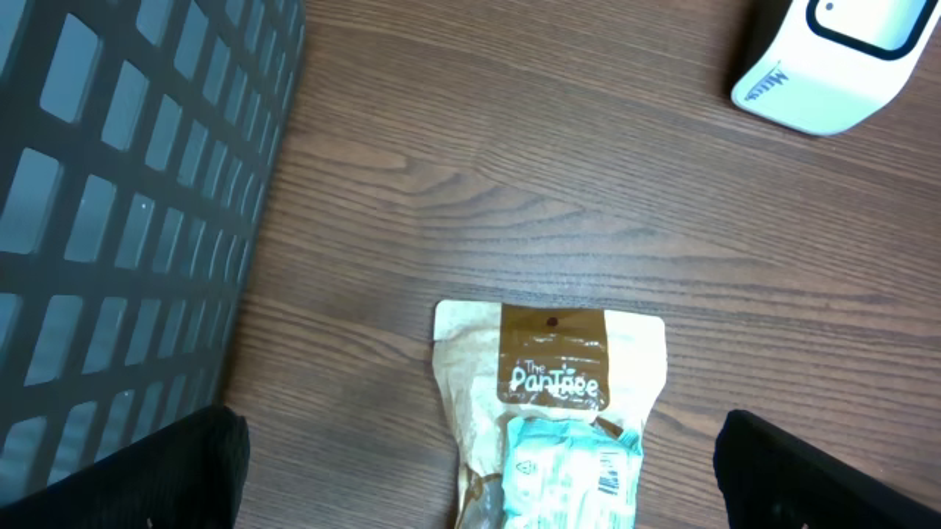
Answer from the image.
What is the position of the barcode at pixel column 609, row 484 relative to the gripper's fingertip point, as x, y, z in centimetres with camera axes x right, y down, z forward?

7.9, 9.0, 17.3

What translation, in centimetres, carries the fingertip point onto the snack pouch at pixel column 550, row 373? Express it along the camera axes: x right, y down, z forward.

5.0, 3.3, 20.1

